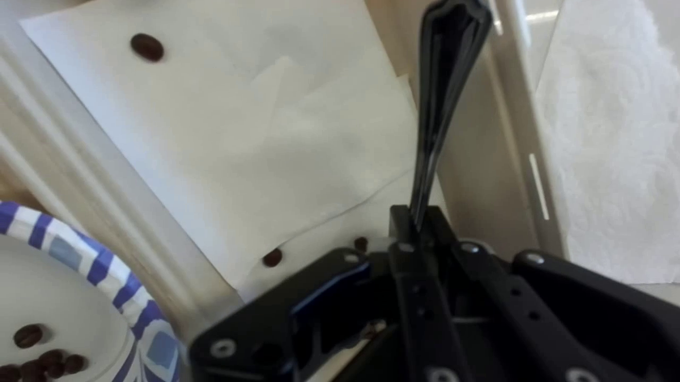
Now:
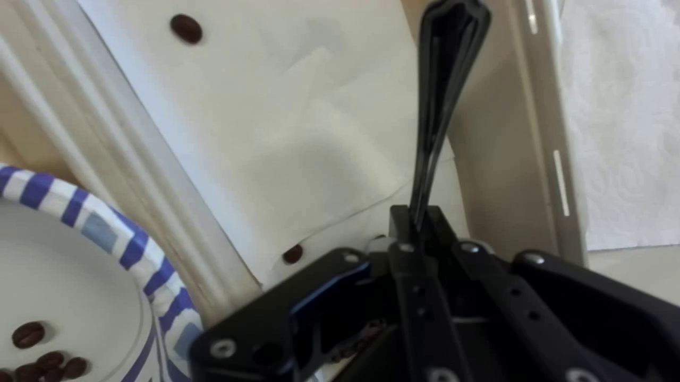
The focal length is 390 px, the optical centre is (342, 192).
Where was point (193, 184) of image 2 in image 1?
[168, 203]
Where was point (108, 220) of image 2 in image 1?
[72, 242]
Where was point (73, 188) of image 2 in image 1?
[37, 214]
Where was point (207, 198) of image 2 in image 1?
[181, 215]
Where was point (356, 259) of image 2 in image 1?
on the gripper
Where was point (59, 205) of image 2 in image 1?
[25, 231]
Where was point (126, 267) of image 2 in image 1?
[94, 284]
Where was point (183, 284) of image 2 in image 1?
[150, 297]
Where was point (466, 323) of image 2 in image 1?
on the gripper
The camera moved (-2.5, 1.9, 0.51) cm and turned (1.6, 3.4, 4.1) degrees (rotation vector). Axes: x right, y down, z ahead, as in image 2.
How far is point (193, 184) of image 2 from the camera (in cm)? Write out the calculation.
In image 1: (168, 203)
Lens distortion: small
Corrected for the turn = (168, 203) rotated by (-1.6, -3.4, -4.1) degrees = (141, 228)
Parallax in x = 141 - 193 = -52 px
Pixels from centre = 141 - 342 = -201 px
Depth = (focal length · move right - pixels from centre · move ahead) / parallax = (390 · (-2.5) - (-201) · 0.51) / (-52) = (-975 - (-102.51)) / (-52) = -872.49 / (-52) = 16.8 cm
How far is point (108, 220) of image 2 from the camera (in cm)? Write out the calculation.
In image 1: (72, 242)
Lens distortion: small
Corrected for the turn = (72, 242) rotated by (-1.6, -3.4, -4.1) degrees = (40, 277)
Parallax in x = 40 - 108 = -68 px
Pixels from centre = 40 - 342 = -302 px
Depth = (focal length · move right - pixels from centre · move ahead) / parallax = (390 · (-2.5) - (-302) · 0.51) / (-68) = (-975 - (-154.02)) / (-68) = -820.98 / (-68) = 12.1 cm
